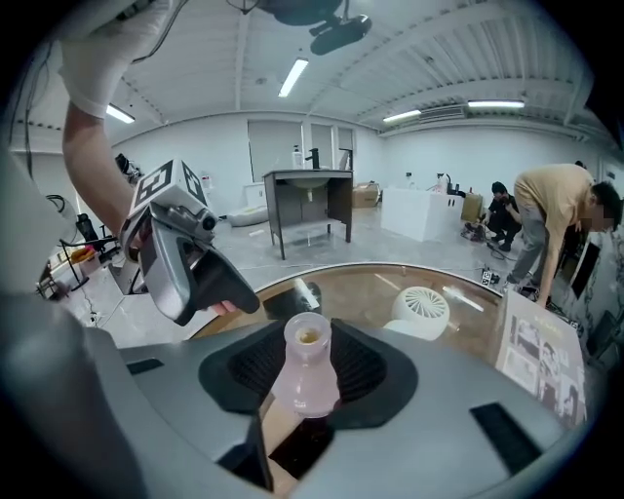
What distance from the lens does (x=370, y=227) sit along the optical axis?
210.7 centimetres

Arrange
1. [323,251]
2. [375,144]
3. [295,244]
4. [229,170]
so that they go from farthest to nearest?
[375,144], [229,170], [295,244], [323,251]

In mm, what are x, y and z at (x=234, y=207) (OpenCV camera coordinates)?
(-2017, -1097, 3639)

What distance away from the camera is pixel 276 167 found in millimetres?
3810

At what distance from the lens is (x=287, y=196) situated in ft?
5.26

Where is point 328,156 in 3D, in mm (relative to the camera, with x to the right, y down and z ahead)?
(623, -3001, 4340)

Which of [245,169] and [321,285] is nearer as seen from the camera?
[321,285]

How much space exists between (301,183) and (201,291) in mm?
1319

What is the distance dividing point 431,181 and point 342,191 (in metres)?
4.34

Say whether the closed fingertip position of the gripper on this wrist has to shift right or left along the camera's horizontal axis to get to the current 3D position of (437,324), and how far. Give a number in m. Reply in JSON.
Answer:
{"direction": "right", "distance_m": 0.143}

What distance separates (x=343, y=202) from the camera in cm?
155.2

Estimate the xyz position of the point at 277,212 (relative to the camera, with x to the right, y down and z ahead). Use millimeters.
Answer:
(-265, -290, 1191)

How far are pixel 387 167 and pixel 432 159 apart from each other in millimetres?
1830

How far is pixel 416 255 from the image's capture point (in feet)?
4.02

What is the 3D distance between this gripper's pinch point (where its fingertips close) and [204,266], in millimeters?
152

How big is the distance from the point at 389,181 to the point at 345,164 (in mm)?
1961

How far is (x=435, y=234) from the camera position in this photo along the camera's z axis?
1.59 m

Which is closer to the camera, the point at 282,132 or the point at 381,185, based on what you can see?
the point at 282,132

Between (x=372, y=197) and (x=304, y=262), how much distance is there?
350.0cm

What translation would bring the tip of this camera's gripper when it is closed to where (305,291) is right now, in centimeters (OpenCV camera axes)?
(0.0, 4.0, 19.3)

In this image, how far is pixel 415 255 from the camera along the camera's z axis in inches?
48.31

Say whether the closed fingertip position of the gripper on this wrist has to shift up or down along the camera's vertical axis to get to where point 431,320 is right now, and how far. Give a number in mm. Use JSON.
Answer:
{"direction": "down", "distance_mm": 25}

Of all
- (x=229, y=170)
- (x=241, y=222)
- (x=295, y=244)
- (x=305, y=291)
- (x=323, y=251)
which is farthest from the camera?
(x=229, y=170)

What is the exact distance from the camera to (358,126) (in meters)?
4.15

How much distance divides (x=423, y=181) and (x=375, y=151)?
6.909ft

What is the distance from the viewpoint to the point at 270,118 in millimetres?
3192

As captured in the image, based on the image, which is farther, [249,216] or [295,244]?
[249,216]
